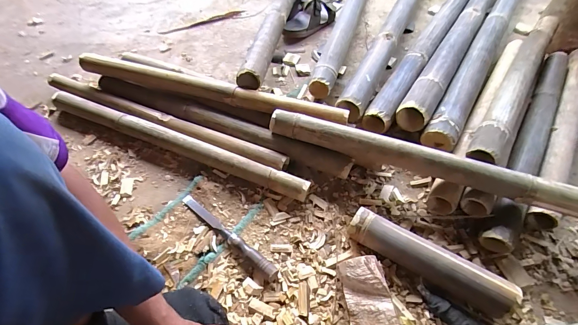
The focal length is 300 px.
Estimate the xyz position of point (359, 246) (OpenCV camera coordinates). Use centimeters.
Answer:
(12.8, 15.3, 55.3)

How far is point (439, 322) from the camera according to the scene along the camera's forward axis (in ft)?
1.59

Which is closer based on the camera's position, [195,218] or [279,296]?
[279,296]

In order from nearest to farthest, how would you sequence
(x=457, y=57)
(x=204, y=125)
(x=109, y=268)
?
(x=109, y=268) → (x=204, y=125) → (x=457, y=57)

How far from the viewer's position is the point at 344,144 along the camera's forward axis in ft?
1.94

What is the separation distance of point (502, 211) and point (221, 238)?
1.689ft

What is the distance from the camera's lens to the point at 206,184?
0.62 meters

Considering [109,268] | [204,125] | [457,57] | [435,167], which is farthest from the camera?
[457,57]

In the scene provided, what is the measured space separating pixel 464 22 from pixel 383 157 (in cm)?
59.1

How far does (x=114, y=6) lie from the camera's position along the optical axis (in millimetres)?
1021

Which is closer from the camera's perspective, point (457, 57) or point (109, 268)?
point (109, 268)

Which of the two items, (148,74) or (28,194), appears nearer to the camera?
(28,194)

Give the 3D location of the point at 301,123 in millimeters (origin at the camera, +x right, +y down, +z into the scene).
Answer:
(26, -80, 616)

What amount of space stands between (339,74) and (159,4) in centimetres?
66.3

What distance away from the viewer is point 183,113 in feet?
2.30

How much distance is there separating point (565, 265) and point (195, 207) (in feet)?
2.25

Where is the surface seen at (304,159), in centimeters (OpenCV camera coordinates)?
(3.3, -0.7, 64.9)

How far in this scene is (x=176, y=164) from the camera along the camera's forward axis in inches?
26.08

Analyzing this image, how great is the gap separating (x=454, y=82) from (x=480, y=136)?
0.19 m

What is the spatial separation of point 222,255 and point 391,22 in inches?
30.63

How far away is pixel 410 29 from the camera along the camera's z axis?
976mm

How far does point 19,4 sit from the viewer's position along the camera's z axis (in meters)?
1.02

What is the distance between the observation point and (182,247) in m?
0.55
